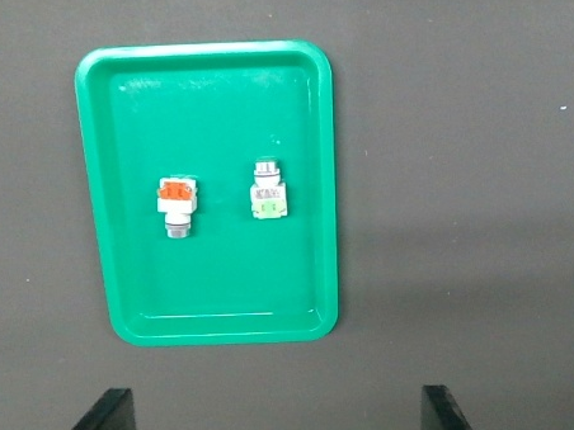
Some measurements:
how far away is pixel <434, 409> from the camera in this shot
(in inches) 5.1
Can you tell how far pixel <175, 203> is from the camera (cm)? 54.0
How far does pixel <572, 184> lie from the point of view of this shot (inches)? 21.5
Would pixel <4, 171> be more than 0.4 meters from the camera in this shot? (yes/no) yes
